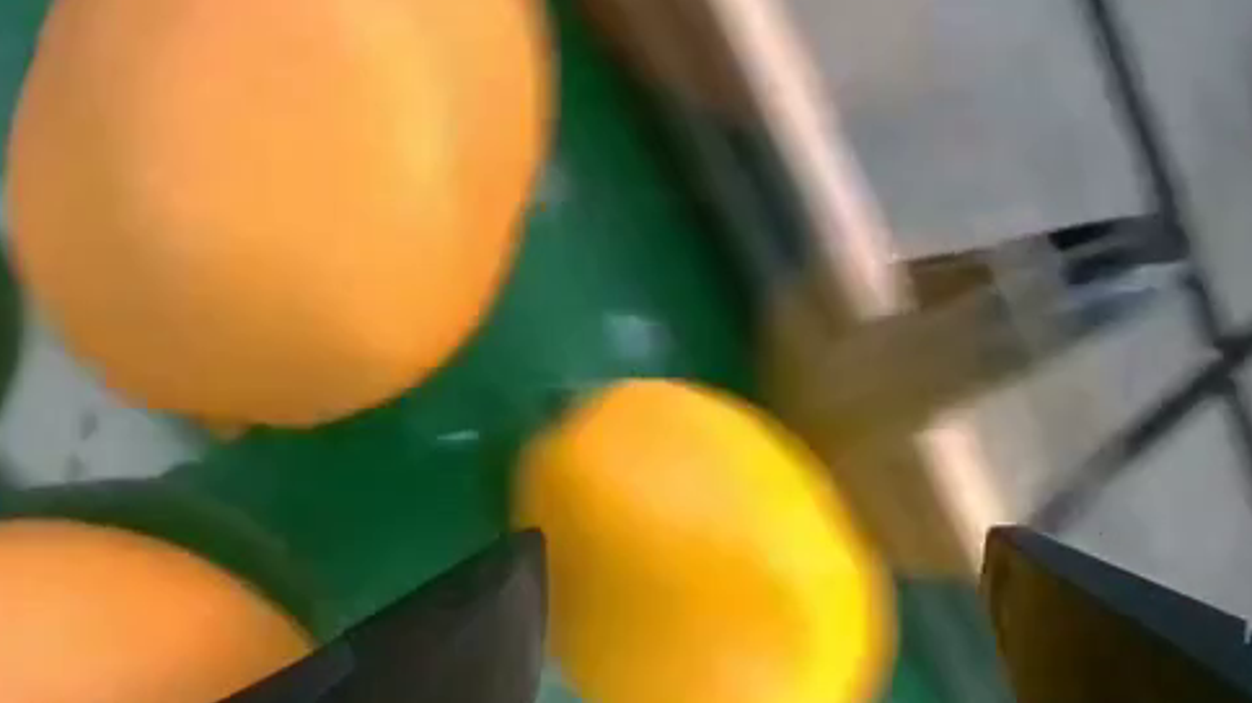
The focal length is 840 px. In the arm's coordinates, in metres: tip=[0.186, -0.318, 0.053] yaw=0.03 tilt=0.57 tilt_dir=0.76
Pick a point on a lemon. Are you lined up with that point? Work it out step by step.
Lemon: at (717, 582)
Going straight down, the gripper lands at: (759, 557)
Error right in the image ≈ -0.005 m
Error up in the image ≈ -0.004 m
Image right, in the arm's axes = (cos(yaw), sin(yaw)) = (cos(0.03), sin(0.03)) = (1.000, 0.030)
Image up, in the arm's axes = (-sin(yaw), cos(yaw)) = (-0.030, 1.000)
Move = error right * image right + error up * image up = -0.005 * (1.000, 0.030) + (-0.004) * (-0.030, 1.000) = (-0.005, -0.004) m
Goal = tip + move = (0.186, -0.318) + (-0.005, -0.004) = (0.181, -0.322) m
Distance to move = sqrt((-0.005)^2 + (-0.004)^2) = 0.006 m
Lined up (within 0.02 m)? 0.006 < 0.02, so yes
